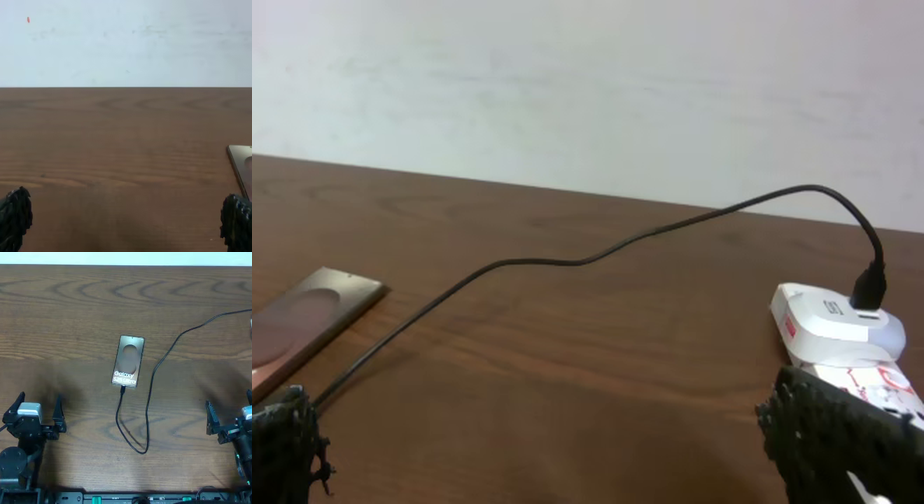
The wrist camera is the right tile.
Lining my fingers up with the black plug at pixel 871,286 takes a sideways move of 23 cm to the right.
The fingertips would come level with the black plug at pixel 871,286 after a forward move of 20 cm.
